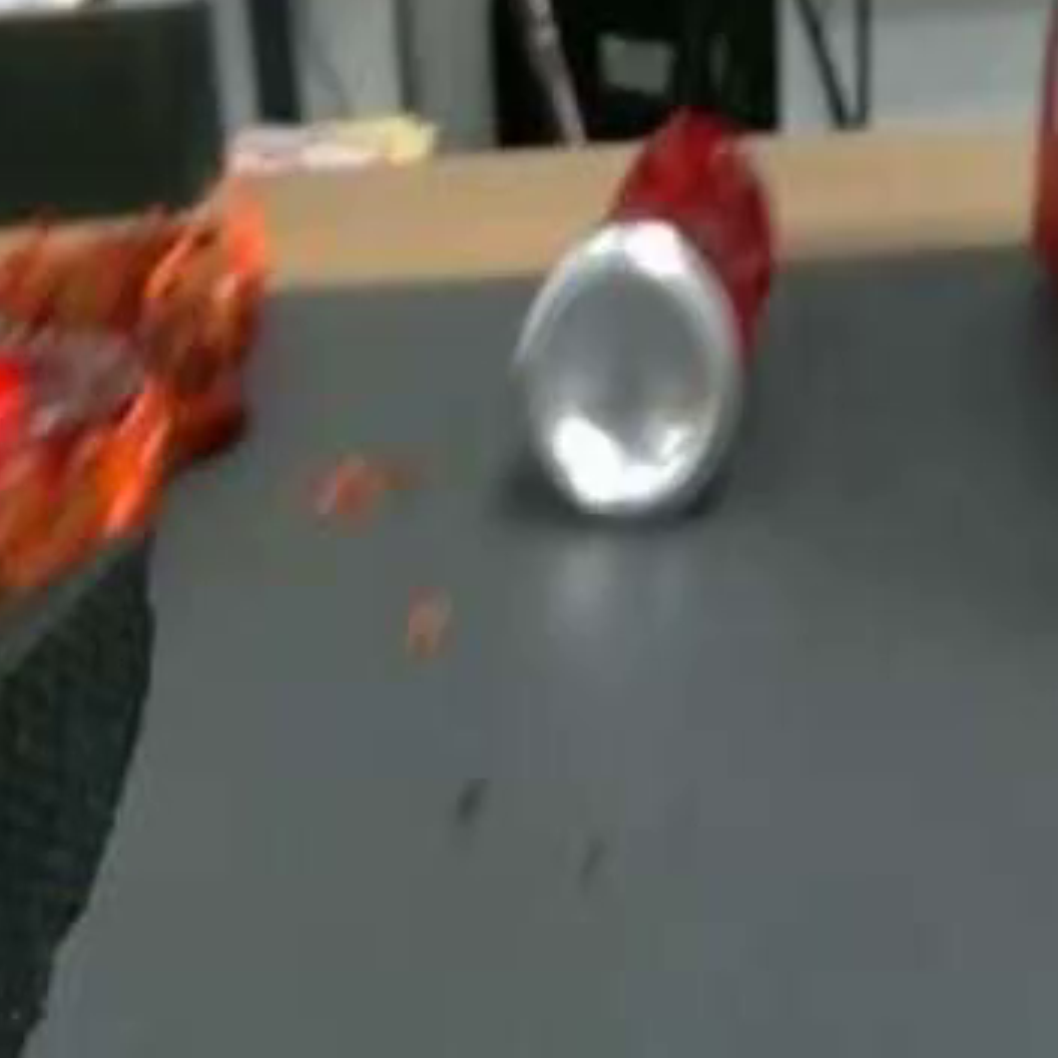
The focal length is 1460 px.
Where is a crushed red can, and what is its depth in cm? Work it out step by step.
Location: (641, 329)
Edges: (538, 289), (753, 336)
Apparent size = sqrt((753 - 538)^2 + (336 - 289)^2) = 220 px
Physical size: about 5.3 cm
Depth = focal length * physical size / apparent size = 1460 * 5.3 / 220 = 35.2 cm
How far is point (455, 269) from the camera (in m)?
0.60
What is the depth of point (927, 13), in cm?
282.2
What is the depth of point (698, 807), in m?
0.27
